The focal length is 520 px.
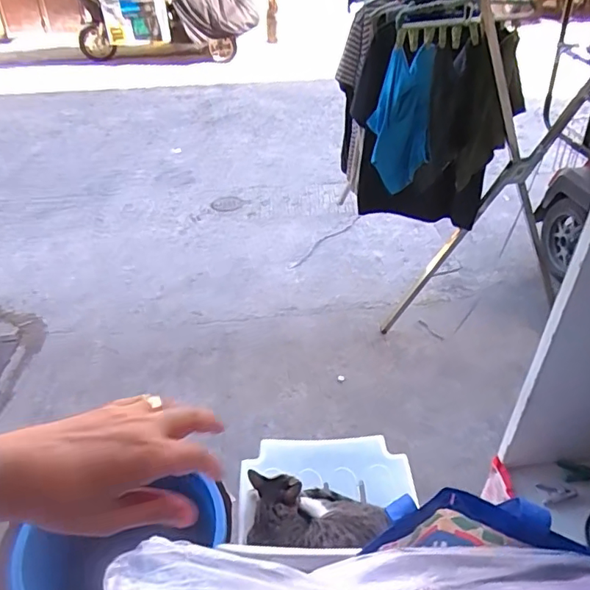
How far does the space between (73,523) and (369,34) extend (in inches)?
70.17

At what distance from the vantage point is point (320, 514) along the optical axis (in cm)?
102.3

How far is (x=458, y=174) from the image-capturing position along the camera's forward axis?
163.8cm

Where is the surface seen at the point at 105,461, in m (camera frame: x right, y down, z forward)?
(-0.113, 0.100, 0.309)

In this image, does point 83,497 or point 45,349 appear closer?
point 83,497

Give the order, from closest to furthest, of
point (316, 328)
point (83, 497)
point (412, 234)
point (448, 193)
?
point (83, 497), point (448, 193), point (316, 328), point (412, 234)

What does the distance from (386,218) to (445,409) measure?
53.32 inches

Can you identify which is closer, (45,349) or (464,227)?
(464,227)

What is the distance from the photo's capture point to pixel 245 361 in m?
1.981

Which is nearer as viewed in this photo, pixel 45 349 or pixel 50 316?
pixel 45 349

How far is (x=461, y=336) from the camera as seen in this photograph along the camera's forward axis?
2052mm

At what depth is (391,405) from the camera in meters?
1.771

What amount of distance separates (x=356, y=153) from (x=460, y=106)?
45.6 centimetres

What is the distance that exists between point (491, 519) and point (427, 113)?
1254 millimetres

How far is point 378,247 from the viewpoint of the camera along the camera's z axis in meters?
2.651

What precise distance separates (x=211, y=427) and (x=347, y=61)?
1.771 metres

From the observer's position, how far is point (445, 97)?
58.85 inches

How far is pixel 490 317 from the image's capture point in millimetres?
2062

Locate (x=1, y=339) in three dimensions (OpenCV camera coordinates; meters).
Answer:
(-1.160, 0.174, 2.040)

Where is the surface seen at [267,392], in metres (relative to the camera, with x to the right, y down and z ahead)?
(-0.096, 0.347, 1.836)

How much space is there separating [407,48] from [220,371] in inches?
48.87

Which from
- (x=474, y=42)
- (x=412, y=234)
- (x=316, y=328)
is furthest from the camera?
(x=412, y=234)

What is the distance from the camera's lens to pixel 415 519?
52.0 cm
